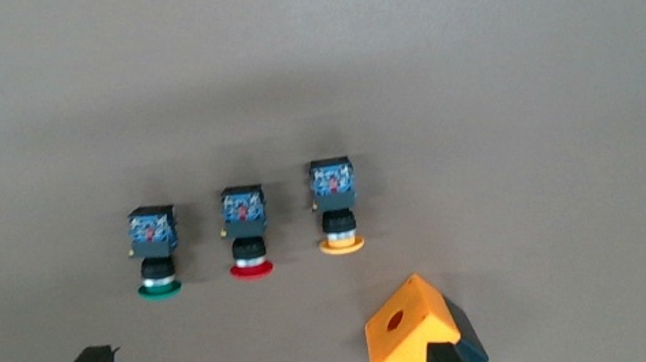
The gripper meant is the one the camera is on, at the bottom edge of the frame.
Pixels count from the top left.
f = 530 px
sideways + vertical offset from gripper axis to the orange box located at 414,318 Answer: Right: 10.2 cm; down: 10.2 cm
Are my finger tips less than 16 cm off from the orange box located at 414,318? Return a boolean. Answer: False
